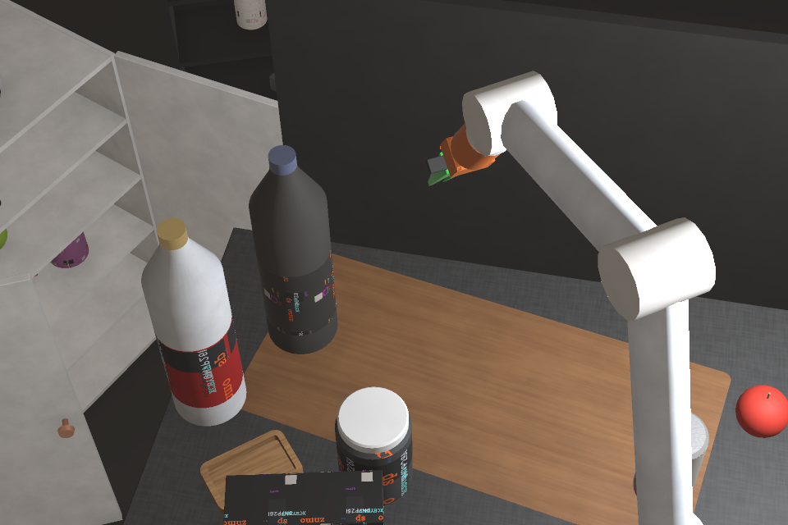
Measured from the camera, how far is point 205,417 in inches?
59.51

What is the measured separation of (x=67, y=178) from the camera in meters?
2.371

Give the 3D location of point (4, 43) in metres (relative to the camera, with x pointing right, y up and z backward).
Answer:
(-0.661, 0.372, -2.172)

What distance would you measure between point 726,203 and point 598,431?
1.703 feet

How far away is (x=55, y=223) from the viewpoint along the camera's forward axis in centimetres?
230.2

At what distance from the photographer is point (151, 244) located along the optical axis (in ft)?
8.360

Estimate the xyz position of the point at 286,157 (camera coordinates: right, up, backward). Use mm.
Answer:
(-115, 113, -1374)

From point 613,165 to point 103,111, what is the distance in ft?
3.084

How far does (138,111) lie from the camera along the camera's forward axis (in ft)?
7.332

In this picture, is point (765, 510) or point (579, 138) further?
point (579, 138)

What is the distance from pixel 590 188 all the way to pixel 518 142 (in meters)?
0.118

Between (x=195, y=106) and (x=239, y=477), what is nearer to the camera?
(x=239, y=477)

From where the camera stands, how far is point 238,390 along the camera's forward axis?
1514mm

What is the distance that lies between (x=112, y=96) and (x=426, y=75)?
694mm

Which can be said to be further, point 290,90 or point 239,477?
point 290,90

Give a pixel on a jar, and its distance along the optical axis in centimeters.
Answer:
(376, 438), 136.2 centimeters

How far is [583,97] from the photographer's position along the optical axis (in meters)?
1.768

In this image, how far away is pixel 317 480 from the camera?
1374mm
